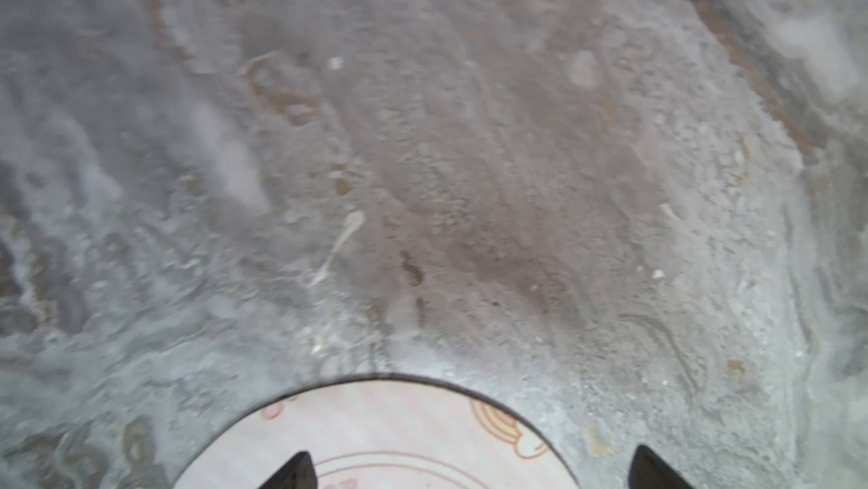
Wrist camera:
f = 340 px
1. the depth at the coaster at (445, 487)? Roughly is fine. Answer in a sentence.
Looking through the camera, the coaster is about 5 inches away.
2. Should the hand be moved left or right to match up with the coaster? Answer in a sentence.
To center on the coaster, the arm must translate left.
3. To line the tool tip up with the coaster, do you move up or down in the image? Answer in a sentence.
Seen from the hand camera, aiming at the coaster calls for a shift down.
